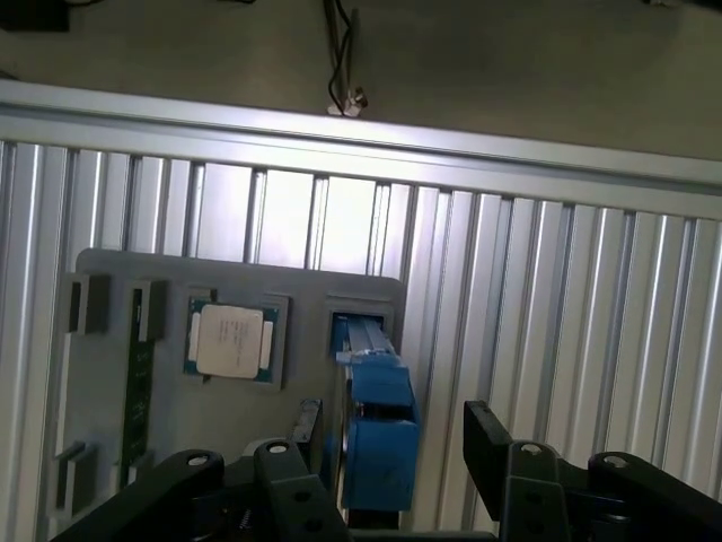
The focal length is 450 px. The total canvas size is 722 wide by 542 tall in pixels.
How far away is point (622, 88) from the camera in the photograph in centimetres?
111.0

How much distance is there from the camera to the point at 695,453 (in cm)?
28.9

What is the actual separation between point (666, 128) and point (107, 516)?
4.543 ft

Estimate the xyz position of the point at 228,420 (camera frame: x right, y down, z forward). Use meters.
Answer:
(-0.083, 0.091, 0.278)

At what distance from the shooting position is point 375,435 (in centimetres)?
12.4

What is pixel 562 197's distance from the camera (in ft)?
0.926

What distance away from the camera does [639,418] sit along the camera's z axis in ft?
0.945

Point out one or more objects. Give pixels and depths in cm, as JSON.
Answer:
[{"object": "disk", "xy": [378, 424], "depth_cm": 12.4}, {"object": "square silver chip", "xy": [234, 342], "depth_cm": 26.2}]

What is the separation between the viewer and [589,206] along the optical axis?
285mm

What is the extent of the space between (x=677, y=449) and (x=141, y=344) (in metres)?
0.346

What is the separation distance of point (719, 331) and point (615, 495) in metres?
0.265

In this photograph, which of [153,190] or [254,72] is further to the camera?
[254,72]

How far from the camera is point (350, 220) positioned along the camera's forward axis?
0.282 m

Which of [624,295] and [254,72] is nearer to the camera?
[624,295]

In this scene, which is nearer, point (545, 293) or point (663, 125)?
point (545, 293)

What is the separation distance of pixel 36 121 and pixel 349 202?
20.4cm

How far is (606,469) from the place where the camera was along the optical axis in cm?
9.6

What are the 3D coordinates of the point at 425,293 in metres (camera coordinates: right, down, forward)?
(0.042, 0.011, 0.284)
